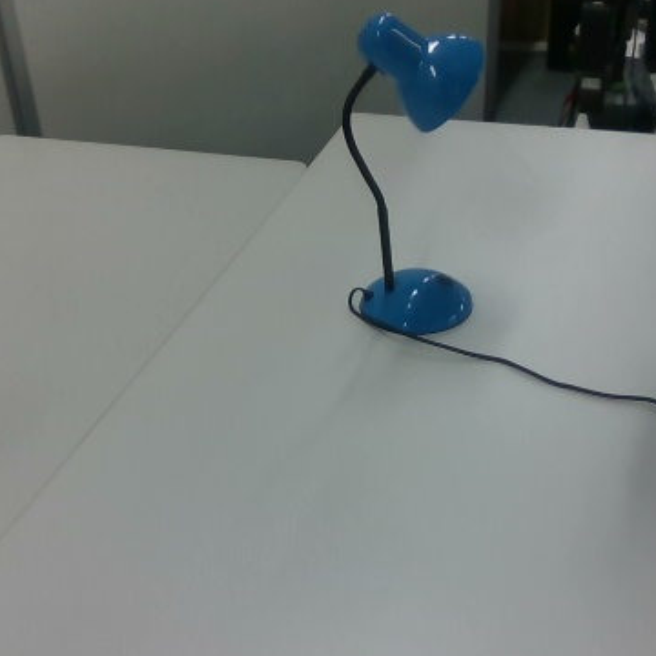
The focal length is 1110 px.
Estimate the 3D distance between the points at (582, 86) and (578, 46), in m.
0.044
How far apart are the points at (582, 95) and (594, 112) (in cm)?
2.2
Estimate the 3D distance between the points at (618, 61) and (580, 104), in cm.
10.1
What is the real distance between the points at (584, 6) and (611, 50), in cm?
5.5
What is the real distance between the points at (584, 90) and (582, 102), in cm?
1.2
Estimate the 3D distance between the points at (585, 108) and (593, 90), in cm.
1.9
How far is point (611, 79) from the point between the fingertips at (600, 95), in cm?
4.3
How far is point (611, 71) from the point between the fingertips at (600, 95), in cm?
4.4
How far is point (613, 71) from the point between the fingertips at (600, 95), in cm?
4.4
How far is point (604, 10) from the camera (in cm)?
95.6
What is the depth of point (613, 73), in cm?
109.2
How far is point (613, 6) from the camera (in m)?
0.979
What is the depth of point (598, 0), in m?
0.984
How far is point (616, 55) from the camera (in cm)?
108.1
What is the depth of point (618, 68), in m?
1.087
